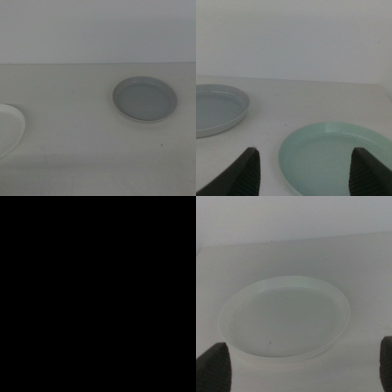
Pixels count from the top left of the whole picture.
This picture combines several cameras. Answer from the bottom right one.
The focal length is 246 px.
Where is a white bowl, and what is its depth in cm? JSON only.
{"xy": [283, 318], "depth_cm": 36.4}
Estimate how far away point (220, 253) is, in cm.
59.1
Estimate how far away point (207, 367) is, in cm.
9.1
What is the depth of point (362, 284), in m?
0.433
